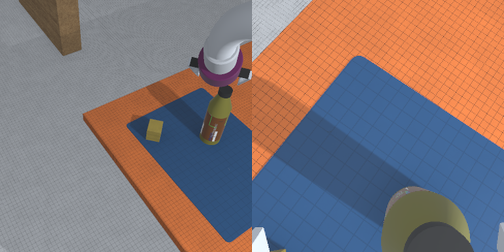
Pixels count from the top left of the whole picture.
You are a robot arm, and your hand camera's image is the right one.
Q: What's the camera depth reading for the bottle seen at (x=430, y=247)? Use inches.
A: 4.5 inches.
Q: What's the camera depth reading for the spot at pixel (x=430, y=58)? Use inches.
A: 12.1 inches.
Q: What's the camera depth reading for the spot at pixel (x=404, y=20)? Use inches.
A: 12.6 inches.
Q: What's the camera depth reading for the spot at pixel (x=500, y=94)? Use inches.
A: 11.6 inches.
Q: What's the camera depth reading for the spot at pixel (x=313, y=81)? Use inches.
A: 12.2 inches.
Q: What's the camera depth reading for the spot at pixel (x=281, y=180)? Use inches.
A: 11.5 inches.
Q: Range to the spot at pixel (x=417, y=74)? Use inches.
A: 12.0 inches.
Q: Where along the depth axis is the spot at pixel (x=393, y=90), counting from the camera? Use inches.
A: 11.9 inches.
